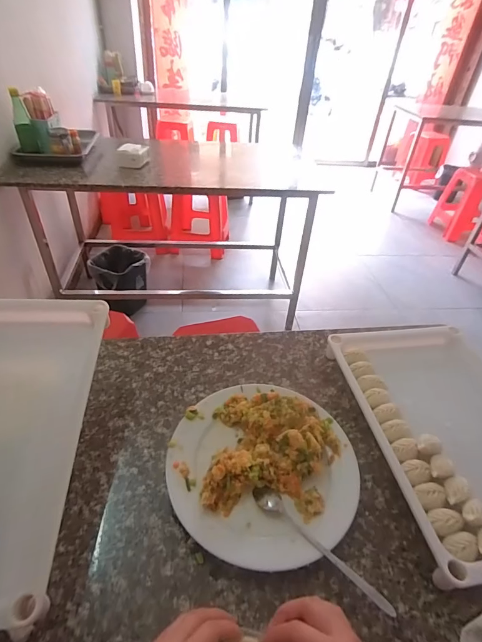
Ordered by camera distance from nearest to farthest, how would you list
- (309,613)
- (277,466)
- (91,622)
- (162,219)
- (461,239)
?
1. (309,613)
2. (91,622)
3. (277,466)
4. (162,219)
5. (461,239)

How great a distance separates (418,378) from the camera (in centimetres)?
66.7

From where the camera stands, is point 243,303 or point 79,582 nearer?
point 79,582

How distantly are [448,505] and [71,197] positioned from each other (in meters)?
1.90

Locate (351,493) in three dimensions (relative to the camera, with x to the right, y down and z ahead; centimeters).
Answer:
(14.1, 21.9, 46.0)

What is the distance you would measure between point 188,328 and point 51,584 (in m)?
0.80

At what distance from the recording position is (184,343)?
2.209 ft

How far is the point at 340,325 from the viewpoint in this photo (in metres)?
1.90

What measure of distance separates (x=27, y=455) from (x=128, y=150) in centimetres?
120.1

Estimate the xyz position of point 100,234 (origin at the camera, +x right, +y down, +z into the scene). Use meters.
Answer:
(-0.962, -0.598, 2.487)

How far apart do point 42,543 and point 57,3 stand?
2.37m

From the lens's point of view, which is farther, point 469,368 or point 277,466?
point 469,368

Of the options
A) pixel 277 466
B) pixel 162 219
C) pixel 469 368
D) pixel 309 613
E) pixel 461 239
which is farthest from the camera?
pixel 461 239

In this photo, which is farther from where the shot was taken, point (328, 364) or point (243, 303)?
point (243, 303)

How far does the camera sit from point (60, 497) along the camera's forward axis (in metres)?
0.39

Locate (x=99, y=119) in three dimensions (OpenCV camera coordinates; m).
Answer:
(-0.923, -1.314, 2.365)

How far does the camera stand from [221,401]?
550 millimetres

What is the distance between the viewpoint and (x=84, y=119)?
214.0 cm

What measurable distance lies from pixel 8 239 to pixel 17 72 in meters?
0.71

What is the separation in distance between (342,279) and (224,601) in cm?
186.2

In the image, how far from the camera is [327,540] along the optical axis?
41.2cm

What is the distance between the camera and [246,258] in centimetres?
228.6

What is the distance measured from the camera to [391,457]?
477 millimetres
